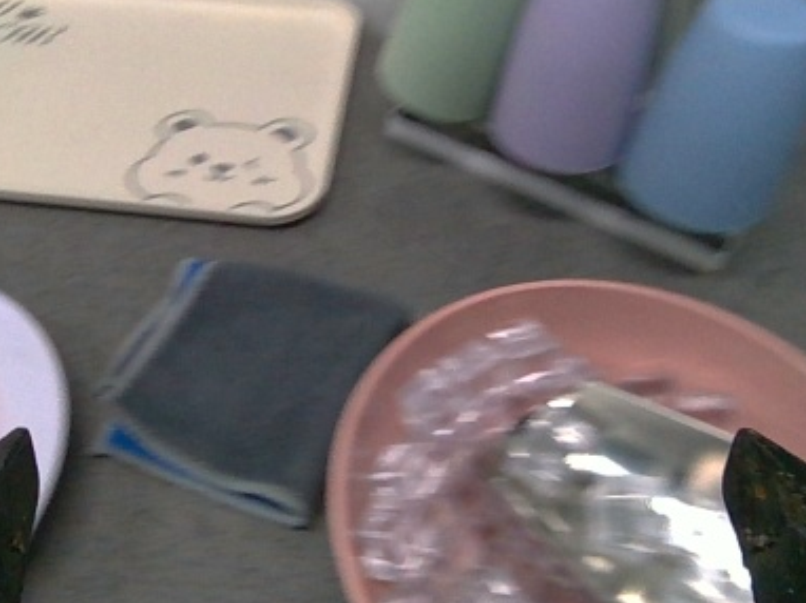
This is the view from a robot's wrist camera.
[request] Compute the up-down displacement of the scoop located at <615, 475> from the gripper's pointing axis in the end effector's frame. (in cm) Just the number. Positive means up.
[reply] -14.3
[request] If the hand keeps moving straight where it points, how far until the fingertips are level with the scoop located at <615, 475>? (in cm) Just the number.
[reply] 14.3
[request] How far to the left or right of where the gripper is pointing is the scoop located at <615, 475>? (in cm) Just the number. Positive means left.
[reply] -10.5
